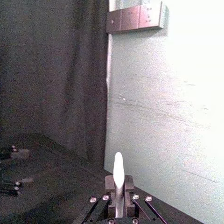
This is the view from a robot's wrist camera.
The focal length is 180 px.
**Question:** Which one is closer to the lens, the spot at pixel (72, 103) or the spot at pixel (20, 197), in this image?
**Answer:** spot at pixel (20, 197)

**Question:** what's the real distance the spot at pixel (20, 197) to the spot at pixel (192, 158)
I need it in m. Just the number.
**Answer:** 0.576

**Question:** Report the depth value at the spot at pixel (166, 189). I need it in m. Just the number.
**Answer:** 0.769

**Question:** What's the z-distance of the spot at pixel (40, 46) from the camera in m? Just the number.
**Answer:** 0.727

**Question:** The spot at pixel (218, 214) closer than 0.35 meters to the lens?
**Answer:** no

